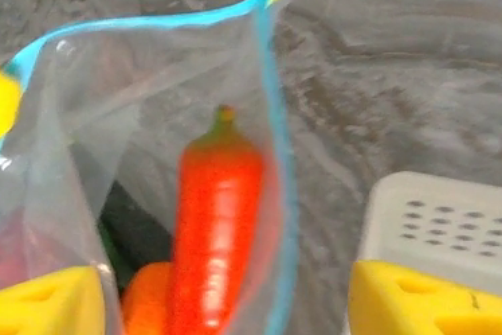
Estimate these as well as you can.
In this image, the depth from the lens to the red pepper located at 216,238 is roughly 236 mm.
